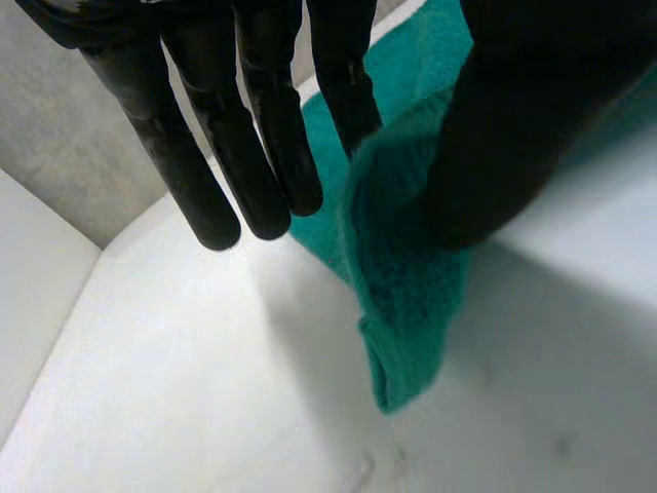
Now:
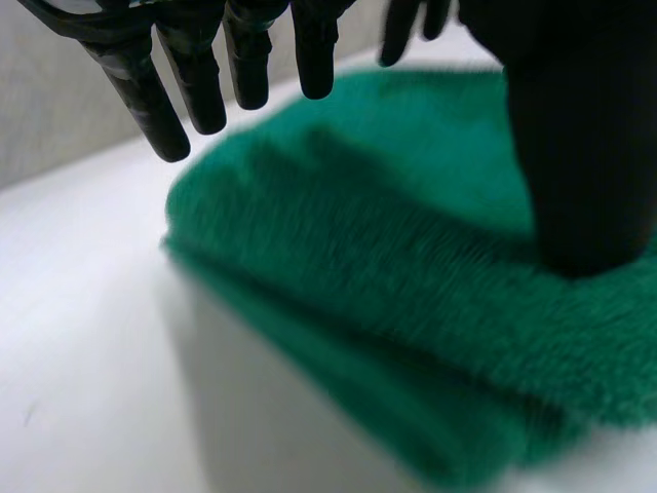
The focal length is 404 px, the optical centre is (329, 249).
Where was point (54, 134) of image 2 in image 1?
[300, 45]
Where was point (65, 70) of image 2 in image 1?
out of view
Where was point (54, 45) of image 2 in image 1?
out of view
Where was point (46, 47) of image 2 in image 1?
out of view
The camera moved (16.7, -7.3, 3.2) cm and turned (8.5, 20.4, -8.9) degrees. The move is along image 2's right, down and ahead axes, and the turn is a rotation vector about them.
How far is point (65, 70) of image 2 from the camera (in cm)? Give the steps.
In image 1: out of view, so can't triangulate
Estimated depth ≈ 52.9 cm
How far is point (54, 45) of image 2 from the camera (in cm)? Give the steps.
In image 1: out of view, so can't triangulate
Estimated depth ≈ 51.6 cm
